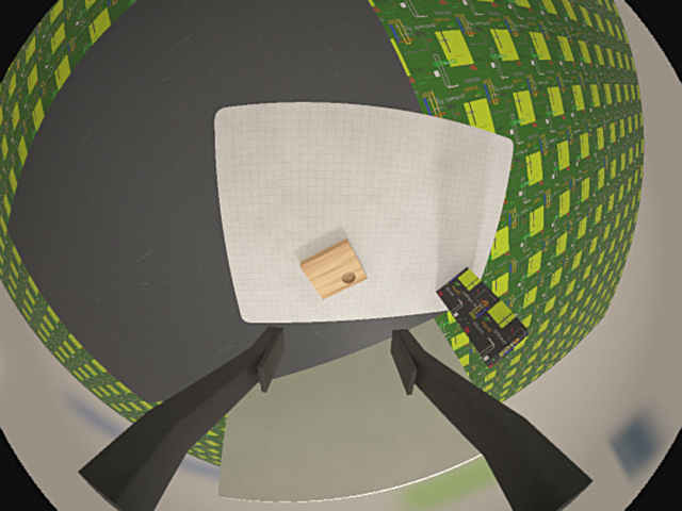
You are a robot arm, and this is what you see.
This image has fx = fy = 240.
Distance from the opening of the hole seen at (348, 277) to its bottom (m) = 0.007
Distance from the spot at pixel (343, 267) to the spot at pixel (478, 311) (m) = 0.181
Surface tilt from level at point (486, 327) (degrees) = 90
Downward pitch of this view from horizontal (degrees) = 61
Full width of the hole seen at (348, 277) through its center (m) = 0.017
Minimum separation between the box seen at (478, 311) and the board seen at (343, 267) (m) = 0.117
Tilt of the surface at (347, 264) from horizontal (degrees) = 0
